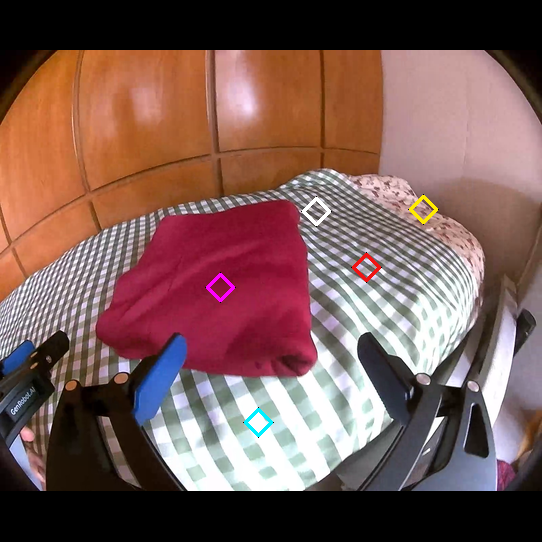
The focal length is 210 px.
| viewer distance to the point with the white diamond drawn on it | 47.0 cm |
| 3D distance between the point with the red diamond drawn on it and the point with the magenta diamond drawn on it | 21.5 cm |
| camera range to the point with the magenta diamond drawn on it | 17.7 cm |
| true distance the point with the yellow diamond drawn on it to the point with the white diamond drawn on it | 36.3 cm |
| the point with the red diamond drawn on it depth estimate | 28.7 cm |
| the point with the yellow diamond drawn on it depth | 49.0 cm |
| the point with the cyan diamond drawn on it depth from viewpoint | 13.3 cm |
